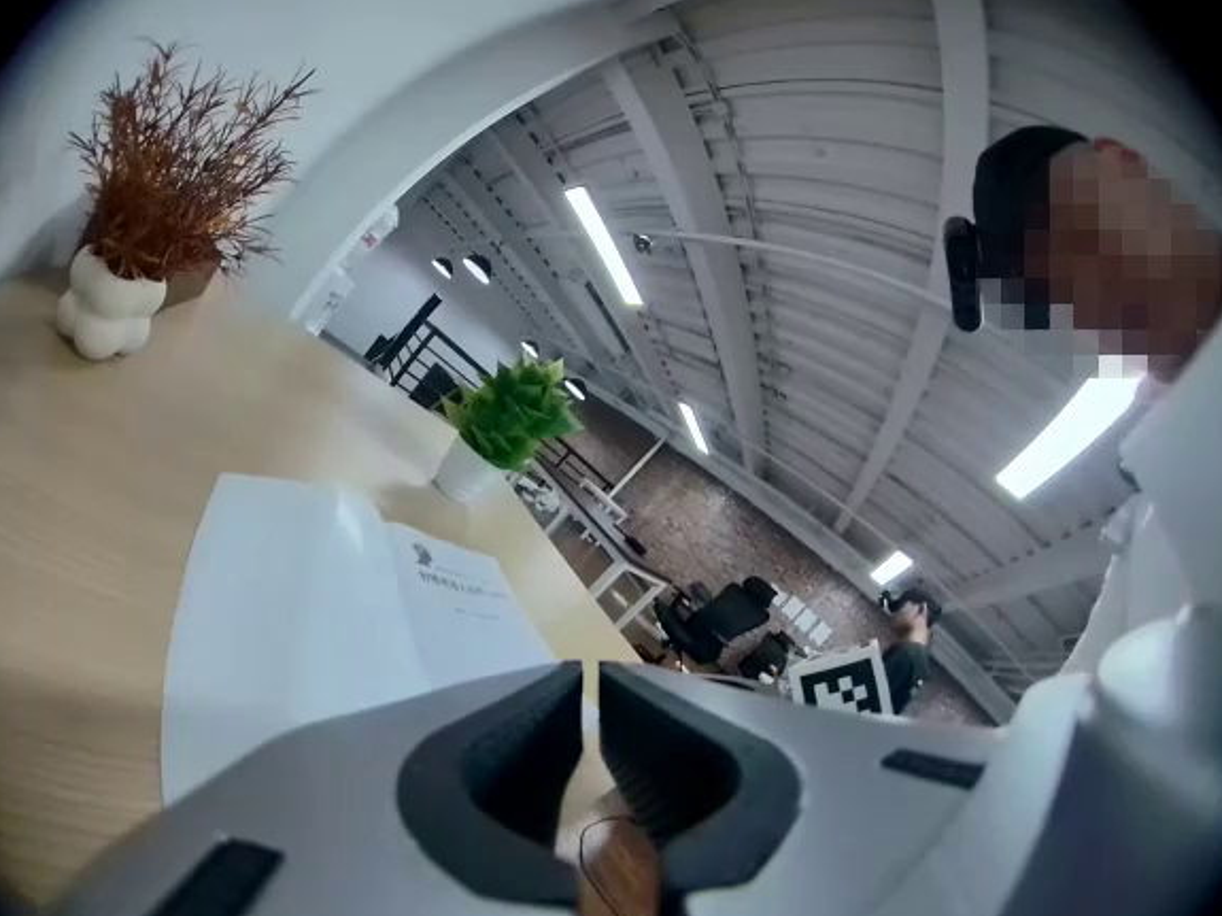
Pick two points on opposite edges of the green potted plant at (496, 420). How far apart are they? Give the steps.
Real span ≈ 16.1 cm
Opposite edges: (474, 387), (525, 462)
Span in pixels = √((525 − 474)² + (462 − 387)²) = 91 px
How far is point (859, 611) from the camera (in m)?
3.472
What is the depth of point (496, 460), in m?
0.528
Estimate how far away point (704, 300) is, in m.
2.252
